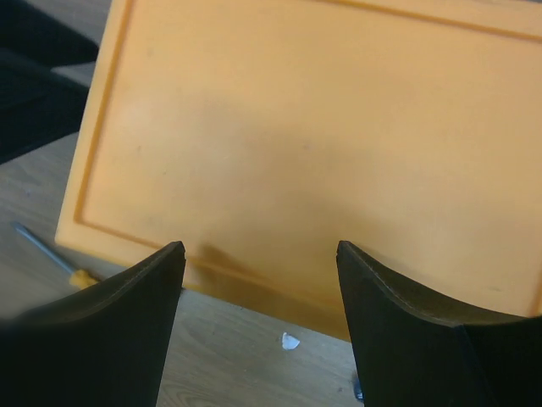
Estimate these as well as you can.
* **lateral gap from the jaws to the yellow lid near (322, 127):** 2.9 centimetres to the right
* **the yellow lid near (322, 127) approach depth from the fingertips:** 4.6 centimetres
